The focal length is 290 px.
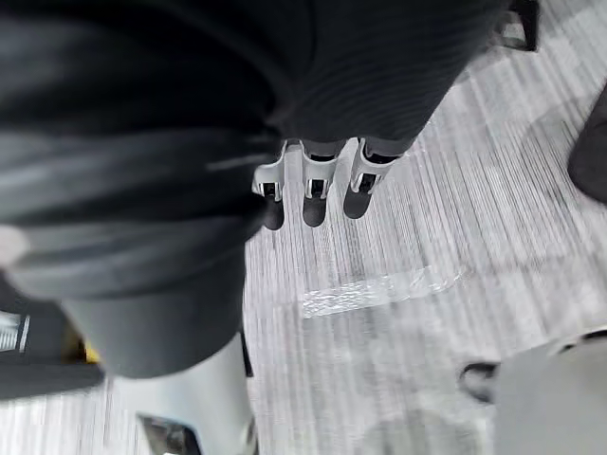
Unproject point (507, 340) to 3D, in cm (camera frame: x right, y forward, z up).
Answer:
(35.7, 47.8, -17.2)

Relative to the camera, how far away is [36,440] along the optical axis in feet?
3.06

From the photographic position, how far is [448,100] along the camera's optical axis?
63.7 cm

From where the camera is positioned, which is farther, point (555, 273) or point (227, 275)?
point (555, 273)

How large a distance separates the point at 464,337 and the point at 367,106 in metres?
0.56

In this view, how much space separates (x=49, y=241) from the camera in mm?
42

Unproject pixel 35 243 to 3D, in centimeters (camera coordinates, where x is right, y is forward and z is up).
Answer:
(-3.8, 4.2, -0.1)

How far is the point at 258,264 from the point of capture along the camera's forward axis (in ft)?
2.32

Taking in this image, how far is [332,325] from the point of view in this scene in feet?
1.95

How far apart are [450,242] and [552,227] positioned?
0.535ft

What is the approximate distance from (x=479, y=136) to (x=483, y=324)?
376 mm

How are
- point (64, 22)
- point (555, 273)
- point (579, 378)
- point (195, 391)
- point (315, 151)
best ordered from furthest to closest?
point (555, 273), point (579, 378), point (315, 151), point (195, 391), point (64, 22)

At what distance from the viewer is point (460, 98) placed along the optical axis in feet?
2.06

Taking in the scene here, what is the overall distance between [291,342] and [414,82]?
61.4 centimetres

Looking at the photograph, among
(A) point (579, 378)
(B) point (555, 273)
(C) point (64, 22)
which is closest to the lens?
(C) point (64, 22)

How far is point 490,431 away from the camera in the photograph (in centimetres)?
45.4

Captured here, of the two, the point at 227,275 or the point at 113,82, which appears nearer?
the point at 113,82

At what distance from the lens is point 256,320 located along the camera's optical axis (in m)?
0.67

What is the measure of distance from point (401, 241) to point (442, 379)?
0.26 metres

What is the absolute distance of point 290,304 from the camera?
2.110 feet

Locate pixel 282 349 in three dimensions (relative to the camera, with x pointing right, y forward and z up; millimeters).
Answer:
(-29, 623, -242)

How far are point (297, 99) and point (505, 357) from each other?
0.58 m

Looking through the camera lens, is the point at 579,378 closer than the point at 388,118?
No
